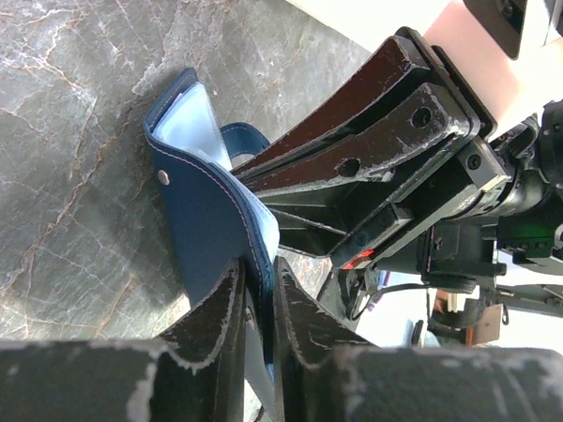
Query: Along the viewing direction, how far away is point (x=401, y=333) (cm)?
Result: 75.6 centimetres from the camera.
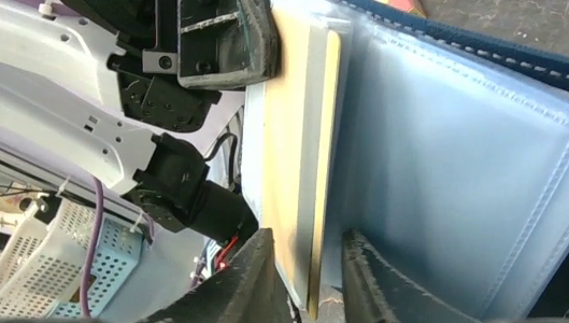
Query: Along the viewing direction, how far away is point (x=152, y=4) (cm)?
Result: 29.3 centimetres from the camera.
